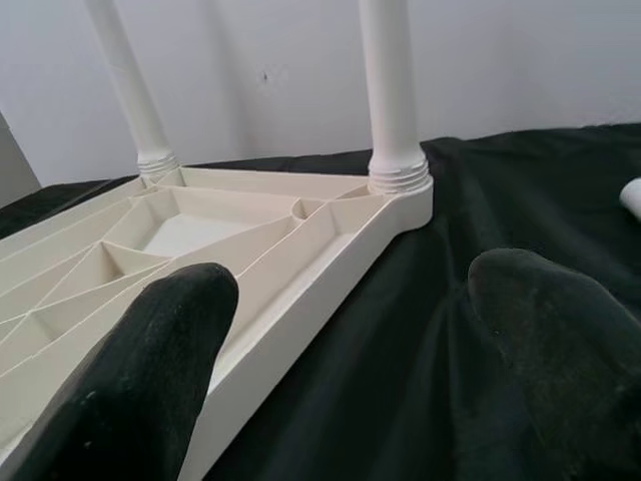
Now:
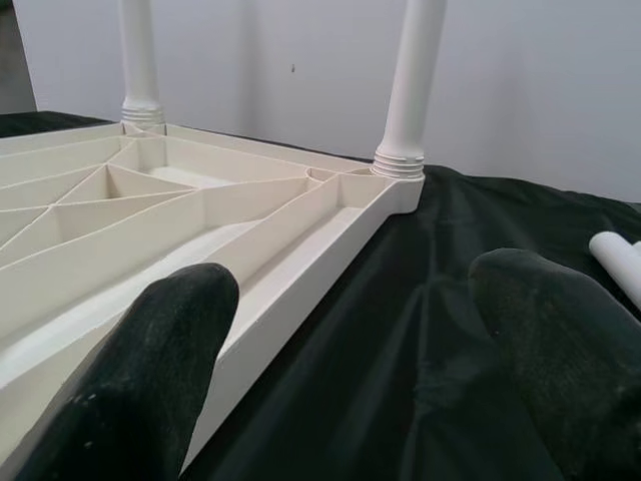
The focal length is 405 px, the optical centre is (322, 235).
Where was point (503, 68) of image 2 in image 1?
[485, 16]
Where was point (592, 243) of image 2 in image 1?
[623, 195]
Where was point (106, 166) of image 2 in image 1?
[101, 244]
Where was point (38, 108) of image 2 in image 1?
[42, 184]
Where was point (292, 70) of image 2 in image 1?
[265, 78]
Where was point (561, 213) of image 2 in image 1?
[586, 162]
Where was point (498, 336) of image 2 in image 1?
on the gripper
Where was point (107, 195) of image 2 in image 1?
[105, 277]
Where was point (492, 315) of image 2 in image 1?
on the gripper
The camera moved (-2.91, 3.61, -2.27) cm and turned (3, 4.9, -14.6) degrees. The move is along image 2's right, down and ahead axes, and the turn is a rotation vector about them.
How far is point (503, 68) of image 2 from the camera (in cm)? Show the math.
Match in image 1: (485, 16)
Lens distortion: small
With the camera's turn undone = (485, 16) rotated by (-3, -4.9, 14.6) degrees = (487, 90)
Disparity in y = 90 - 68 = 22 px
Pixels from centre = 90 - 235 = -145 px
Depth = (focal length * move down - pixels from centre * move ahead) / disparity = (405 * 3.61 - (-145) * (-2.27)) / 22 = (1462.05 - 329.15) / 22 = 1132.9 / 22 = 51.5 cm
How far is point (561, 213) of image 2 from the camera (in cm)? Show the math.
Match in image 1: (586, 162)
Lens distortion: small
With the camera's turn undone = (586, 162) rotated by (-3, -4.9, 14.6) degrees = (545, 247)
Disparity in y = 247 - 213 = 34 px
Pixels from centre = 247 - 235 = 12 px
Depth = (focal length * move down - pixels from centre * move ahead) / disparity = (405 * 3.61 - 12 * (-2.27)) / 34 = (1462.05 - (-27.24)) / 34 = 1489.29 / 34 = 43.8 cm
